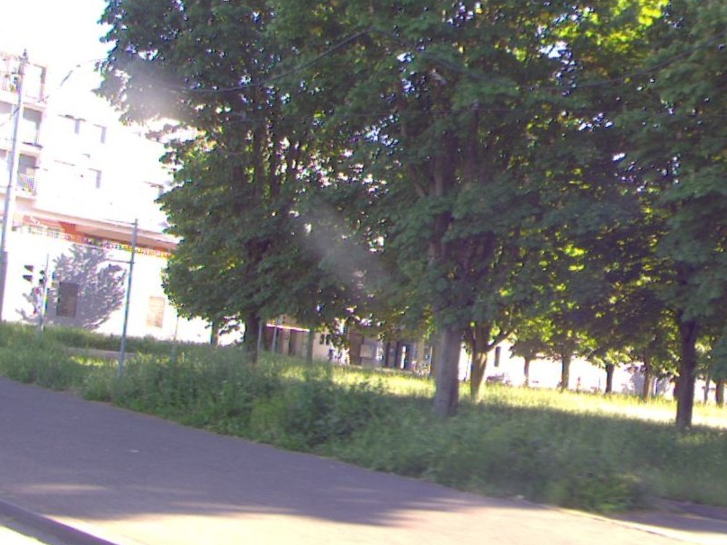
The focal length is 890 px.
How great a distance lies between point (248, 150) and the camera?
79.0 feet

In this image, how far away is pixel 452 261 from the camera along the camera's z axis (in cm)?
1964

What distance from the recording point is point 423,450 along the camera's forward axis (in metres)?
10.5

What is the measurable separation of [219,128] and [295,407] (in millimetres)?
14538

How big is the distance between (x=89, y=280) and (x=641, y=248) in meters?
44.4

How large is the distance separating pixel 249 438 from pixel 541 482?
4.44 meters

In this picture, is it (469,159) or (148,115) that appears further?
(148,115)

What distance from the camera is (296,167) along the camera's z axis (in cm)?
2609

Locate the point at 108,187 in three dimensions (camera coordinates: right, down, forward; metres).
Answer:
(-16.32, -5.17, 63.92)

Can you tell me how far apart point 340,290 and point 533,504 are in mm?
13870

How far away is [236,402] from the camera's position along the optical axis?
13.0 m

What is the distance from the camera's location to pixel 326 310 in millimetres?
23573

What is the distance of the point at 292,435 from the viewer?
11.7 m

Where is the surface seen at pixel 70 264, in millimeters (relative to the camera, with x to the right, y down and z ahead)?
(-17515, -249, 59493)

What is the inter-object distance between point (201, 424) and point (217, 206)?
37.3 feet

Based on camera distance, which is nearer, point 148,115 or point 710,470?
point 710,470

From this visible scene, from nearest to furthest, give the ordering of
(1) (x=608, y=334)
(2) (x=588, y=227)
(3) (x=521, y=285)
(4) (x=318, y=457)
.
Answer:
(4) (x=318, y=457), (2) (x=588, y=227), (3) (x=521, y=285), (1) (x=608, y=334)

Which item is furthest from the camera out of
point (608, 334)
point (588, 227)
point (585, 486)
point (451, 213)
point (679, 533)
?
point (608, 334)

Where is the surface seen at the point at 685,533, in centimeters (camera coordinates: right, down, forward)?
(317, 249, 826)

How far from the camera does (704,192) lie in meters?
14.1

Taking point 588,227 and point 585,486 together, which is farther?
point 588,227

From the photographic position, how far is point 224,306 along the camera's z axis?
24.6 m

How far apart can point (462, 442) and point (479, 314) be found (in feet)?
22.5
